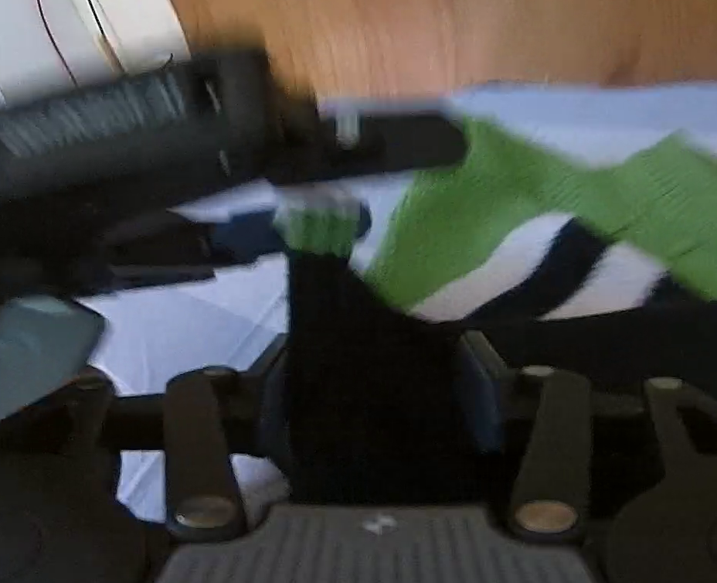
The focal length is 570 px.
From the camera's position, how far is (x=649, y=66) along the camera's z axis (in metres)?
0.329

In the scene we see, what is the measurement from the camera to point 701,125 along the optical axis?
25.7 cm

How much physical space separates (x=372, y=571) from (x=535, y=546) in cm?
1.7

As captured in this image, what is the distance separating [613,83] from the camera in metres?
0.331

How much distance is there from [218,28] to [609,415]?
619mm

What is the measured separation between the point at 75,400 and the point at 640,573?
82mm

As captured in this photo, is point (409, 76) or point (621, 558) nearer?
point (621, 558)

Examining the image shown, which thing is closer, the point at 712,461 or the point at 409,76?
the point at 712,461

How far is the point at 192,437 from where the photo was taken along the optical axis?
0.075 metres

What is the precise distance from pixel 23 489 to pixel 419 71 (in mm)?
460

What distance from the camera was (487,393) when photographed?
100mm

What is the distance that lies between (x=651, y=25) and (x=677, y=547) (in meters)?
0.361

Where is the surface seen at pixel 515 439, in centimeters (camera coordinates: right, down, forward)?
(2.5, 2.5, 8.9)

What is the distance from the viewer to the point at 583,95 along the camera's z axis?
331 millimetres

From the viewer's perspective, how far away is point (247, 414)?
0.293ft

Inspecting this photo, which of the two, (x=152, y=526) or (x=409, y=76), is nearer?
(x=152, y=526)

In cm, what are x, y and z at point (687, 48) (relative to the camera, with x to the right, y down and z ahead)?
(21.4, -15.1, 30.1)

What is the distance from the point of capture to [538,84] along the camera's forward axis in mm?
371

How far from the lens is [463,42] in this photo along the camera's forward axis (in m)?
0.410

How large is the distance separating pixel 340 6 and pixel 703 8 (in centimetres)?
30.8

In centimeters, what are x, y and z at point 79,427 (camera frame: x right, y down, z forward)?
(-4.1, 2.1, 7.7)
